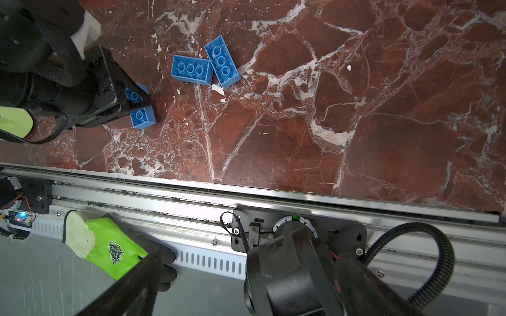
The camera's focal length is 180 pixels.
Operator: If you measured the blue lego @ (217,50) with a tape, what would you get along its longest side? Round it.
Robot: approximately 0.07 metres
